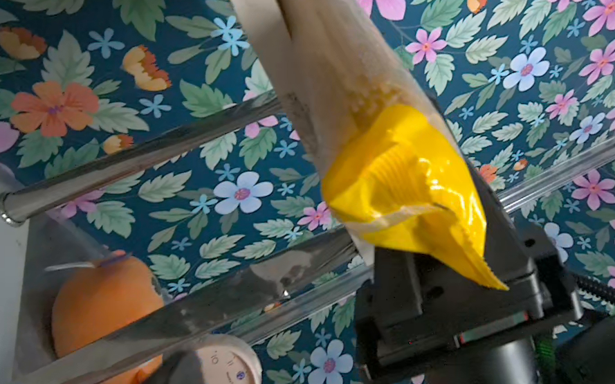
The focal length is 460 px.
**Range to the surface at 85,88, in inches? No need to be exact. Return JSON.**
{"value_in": 23}

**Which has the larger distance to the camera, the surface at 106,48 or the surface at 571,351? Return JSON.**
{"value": "surface at 106,48"}

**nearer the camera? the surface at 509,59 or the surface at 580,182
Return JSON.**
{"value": "surface at 509,59"}

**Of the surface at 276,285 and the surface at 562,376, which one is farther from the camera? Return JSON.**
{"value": "surface at 276,285"}

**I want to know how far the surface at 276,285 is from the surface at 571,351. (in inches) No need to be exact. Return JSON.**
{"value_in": 8}

